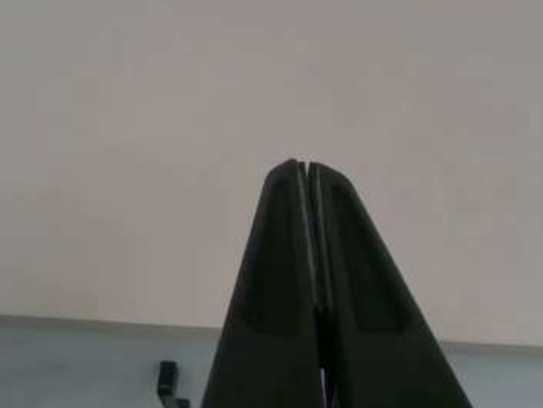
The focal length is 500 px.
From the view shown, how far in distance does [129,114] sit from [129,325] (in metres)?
0.15

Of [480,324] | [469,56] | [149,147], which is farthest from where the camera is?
[469,56]

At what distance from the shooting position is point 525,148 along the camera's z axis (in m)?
0.36

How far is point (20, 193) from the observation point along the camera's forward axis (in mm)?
316

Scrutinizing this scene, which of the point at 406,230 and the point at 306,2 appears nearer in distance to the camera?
the point at 406,230

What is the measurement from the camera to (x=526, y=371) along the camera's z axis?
0.956 ft

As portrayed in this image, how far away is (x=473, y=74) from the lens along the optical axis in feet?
1.33

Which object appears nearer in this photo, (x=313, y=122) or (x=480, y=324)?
(x=480, y=324)

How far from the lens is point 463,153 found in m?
0.36

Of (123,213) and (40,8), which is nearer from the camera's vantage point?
(123,213)

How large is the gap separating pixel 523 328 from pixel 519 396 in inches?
2.41

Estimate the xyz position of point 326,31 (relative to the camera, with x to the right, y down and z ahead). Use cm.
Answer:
(4.7, -14.7, 42.8)

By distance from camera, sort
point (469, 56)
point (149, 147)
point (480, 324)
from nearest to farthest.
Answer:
point (480, 324) < point (149, 147) < point (469, 56)

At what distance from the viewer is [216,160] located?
0.34 meters

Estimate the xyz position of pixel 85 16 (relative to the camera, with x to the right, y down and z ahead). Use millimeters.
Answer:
(-158, -160, 424)

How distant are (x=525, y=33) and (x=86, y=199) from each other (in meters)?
0.39

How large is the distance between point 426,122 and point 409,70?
0.190 feet

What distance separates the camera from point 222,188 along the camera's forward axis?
326 millimetres

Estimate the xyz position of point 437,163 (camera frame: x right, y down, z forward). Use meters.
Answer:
(0.114, -0.028, 0.347)

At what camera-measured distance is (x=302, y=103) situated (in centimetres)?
37.5

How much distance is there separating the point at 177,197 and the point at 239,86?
111 millimetres

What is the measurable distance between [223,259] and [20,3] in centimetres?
30.8

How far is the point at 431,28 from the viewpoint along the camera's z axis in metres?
0.44
